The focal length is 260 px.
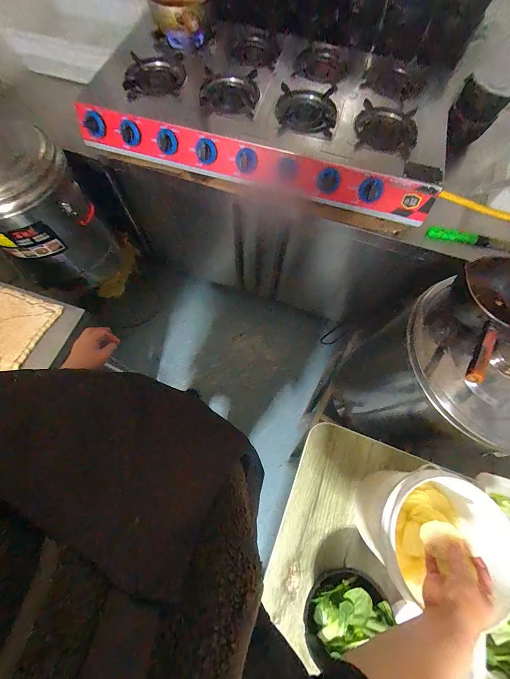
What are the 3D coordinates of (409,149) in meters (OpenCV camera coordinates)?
(0.400, -0.492, 0.672)

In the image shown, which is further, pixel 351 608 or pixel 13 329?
pixel 13 329

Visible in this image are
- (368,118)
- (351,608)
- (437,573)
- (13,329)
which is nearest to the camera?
(437,573)

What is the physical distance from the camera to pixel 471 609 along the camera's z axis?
0.343 metres

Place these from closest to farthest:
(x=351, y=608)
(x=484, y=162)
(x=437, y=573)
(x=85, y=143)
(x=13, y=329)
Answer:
(x=437, y=573) → (x=351, y=608) → (x=13, y=329) → (x=85, y=143) → (x=484, y=162)

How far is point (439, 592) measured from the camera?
37.2 cm

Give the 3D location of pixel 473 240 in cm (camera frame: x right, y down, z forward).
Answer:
(62.9, -28.3, 74.2)

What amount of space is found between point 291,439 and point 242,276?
2.822ft

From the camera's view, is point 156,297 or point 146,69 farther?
point 156,297

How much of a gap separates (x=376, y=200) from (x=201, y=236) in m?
0.690

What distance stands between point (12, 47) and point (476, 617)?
5.707 feet

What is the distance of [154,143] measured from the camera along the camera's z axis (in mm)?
743

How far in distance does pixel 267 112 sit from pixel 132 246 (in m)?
0.659

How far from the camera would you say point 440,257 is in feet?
2.602

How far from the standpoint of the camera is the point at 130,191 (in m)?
0.931

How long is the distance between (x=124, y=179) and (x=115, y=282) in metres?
0.427

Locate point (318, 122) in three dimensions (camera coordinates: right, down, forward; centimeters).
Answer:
(17.2, -59.0, 71.0)

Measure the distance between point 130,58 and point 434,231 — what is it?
1039 mm

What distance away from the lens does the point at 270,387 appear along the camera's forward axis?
1421mm

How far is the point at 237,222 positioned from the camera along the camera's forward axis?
3.399 ft

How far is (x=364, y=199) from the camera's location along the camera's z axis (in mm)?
700

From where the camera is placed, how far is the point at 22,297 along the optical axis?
668 mm
